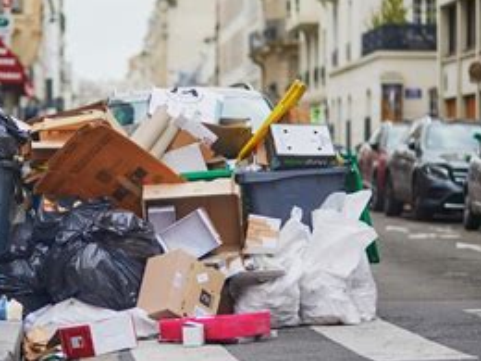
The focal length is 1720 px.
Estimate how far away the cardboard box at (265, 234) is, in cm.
1221.9
